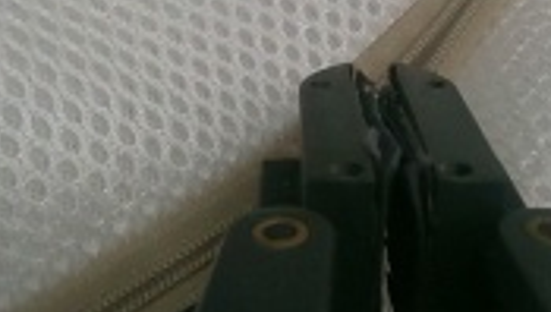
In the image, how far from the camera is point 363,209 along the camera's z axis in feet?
0.254

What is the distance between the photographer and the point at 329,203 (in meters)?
0.077

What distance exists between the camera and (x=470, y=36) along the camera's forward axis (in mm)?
110

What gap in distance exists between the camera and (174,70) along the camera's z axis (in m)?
0.099

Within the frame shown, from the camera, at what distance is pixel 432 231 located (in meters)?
0.075

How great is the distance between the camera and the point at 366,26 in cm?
11.0

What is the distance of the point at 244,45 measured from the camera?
10.5 centimetres

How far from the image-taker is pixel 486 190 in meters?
0.074

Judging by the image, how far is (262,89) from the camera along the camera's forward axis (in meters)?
0.102
